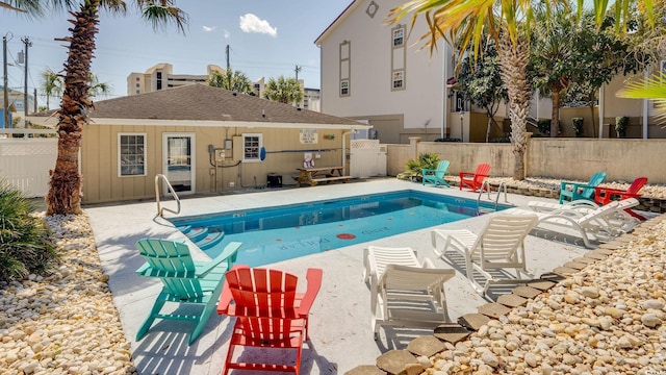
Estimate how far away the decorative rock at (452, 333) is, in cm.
368.8
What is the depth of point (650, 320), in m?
3.750
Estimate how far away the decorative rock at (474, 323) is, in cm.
392.0
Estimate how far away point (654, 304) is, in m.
4.051
